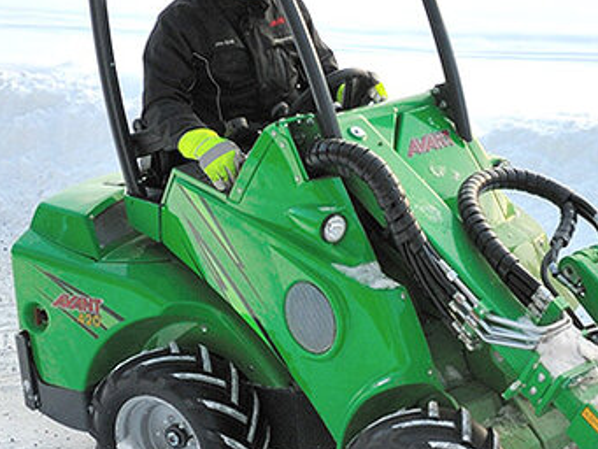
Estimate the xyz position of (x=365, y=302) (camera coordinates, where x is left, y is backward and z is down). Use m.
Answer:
(-0.19, -4.15, 0.23)

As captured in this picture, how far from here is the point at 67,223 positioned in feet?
16.7

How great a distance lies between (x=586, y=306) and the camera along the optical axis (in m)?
4.23

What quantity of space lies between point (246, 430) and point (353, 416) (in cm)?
50

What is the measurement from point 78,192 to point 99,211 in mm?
261

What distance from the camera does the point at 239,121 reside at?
193 inches

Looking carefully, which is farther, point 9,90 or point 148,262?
point 9,90

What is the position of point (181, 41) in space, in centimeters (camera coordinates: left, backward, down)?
(39, -490, -62)

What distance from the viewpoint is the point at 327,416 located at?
432cm

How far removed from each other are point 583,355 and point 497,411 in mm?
366

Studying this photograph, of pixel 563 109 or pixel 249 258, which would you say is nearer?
pixel 249 258

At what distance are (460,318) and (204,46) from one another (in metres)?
1.47

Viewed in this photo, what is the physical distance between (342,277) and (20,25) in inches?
406

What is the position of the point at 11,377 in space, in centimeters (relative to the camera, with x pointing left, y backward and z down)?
(116, -607, 63)

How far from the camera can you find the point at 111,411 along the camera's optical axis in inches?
187

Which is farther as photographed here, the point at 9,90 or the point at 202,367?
the point at 9,90

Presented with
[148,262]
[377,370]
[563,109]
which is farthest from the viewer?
[563,109]

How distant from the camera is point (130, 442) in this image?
4851 mm

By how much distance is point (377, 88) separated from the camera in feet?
16.6

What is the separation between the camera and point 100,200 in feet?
16.7

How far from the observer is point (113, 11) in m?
14.0

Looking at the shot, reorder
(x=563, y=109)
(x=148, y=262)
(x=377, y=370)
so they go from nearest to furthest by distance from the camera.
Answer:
1. (x=377, y=370)
2. (x=148, y=262)
3. (x=563, y=109)

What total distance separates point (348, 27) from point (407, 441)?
31.2 feet
